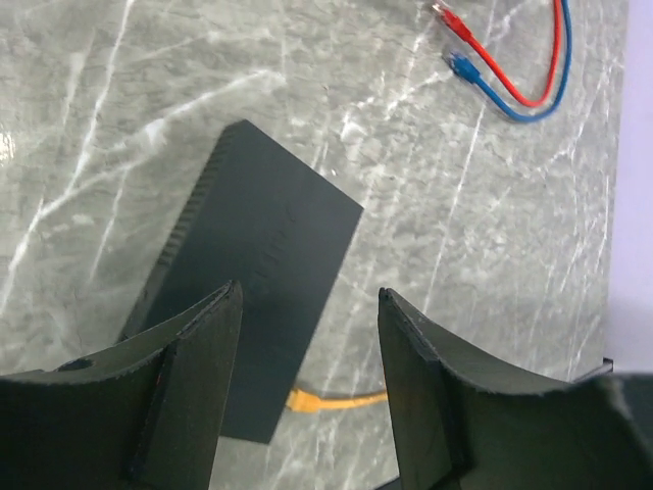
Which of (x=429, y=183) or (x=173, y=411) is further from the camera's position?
(x=429, y=183)

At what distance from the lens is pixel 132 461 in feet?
0.227

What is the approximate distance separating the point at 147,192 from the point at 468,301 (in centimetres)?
31.2

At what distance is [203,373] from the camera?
104 millimetres

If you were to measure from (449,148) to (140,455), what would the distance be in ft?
1.143

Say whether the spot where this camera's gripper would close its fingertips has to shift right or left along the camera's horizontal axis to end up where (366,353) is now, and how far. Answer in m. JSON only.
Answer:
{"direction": "right", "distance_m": 0.039}

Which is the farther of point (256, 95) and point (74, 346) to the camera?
point (256, 95)

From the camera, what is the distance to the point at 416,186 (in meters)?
0.336

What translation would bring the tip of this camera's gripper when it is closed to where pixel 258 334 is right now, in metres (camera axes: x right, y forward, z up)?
(-0.031, 0.075, -0.031)

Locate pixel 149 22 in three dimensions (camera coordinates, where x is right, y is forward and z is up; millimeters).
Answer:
(-89, 201, 114)

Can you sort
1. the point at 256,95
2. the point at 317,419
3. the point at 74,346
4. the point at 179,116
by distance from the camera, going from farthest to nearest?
the point at 317,419
the point at 256,95
the point at 179,116
the point at 74,346

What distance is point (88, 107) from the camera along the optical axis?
18.7cm

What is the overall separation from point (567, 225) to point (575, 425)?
1.901 feet

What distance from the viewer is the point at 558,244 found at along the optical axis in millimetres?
516

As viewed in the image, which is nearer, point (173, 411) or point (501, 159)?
point (173, 411)

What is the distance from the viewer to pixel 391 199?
0.318m

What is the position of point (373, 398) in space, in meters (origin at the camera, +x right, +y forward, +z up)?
(0.039, 0.315, -0.119)

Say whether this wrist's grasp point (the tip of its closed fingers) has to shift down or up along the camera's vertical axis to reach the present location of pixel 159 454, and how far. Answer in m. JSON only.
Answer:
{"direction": "down", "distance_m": 0.023}

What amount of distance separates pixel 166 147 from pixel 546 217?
17.89 inches

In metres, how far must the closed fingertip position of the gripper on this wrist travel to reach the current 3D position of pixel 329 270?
0.104

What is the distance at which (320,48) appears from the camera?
0.267m

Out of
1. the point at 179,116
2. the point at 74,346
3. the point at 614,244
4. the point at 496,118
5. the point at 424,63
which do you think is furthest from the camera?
the point at 614,244

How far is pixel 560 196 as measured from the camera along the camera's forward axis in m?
0.511

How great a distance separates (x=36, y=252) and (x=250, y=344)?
4.39 inches

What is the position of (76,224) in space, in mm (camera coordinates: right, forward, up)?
(-118, 188, 11)

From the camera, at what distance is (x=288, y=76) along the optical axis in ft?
0.830

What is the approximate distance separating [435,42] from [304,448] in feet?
1.117
